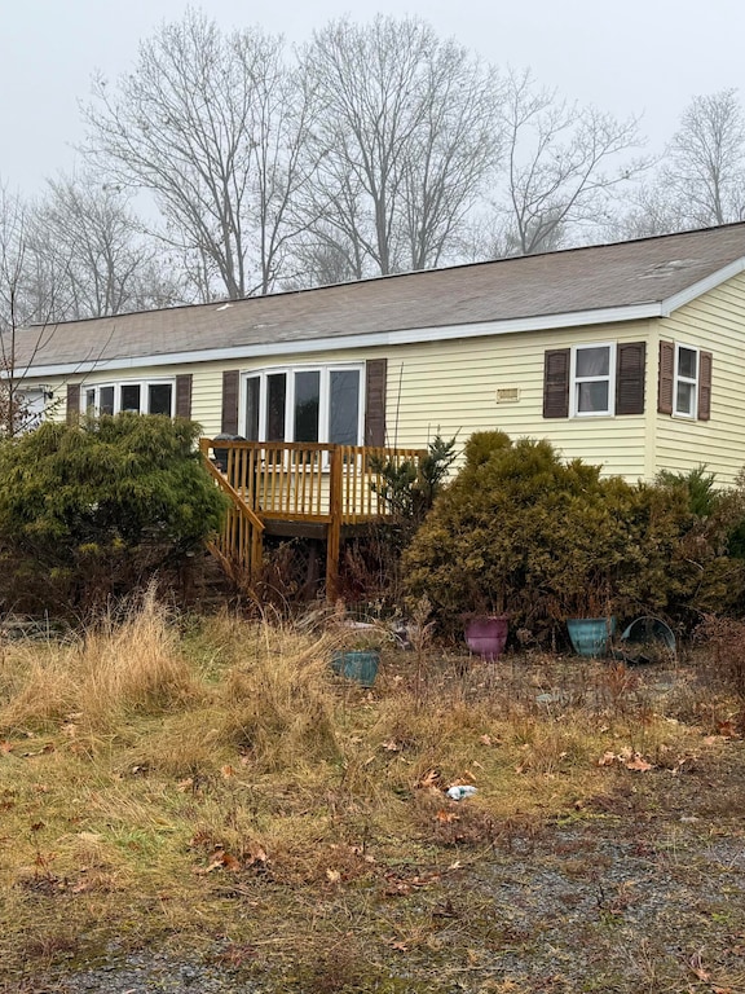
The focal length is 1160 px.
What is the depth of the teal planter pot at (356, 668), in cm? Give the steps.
Edges: (332, 665), (379, 665)
Real span ≈ 33.3 cm
Span in the image = 379 - 332 = 47 px
Depth = focal length · real span / span in the image = 1160 · 33.3 / 47 = 821.9 cm
